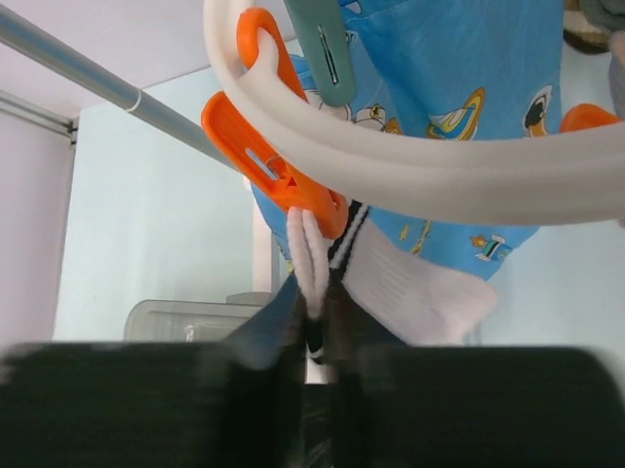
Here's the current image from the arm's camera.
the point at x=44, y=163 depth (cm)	84.1
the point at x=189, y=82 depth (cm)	68.9
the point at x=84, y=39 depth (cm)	56.1
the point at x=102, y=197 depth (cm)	75.3
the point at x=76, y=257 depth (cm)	75.1
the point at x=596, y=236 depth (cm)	40.2
